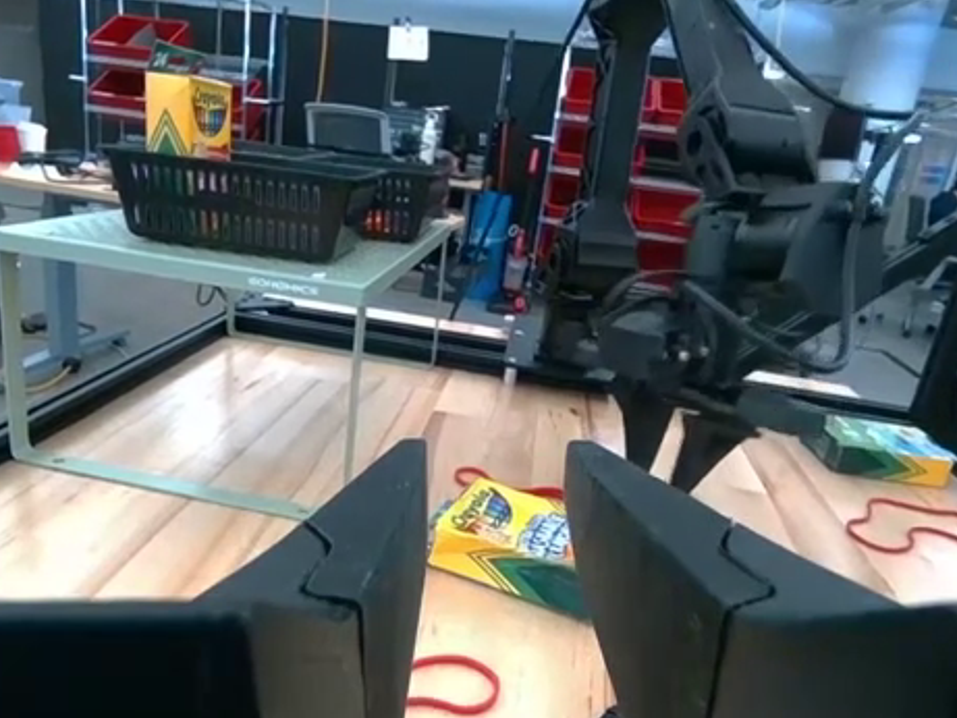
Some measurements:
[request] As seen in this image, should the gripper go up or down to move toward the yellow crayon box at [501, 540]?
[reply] Down.
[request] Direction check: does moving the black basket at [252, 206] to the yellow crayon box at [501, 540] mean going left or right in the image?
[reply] Right.
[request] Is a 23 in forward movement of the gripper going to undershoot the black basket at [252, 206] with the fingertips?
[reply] No.
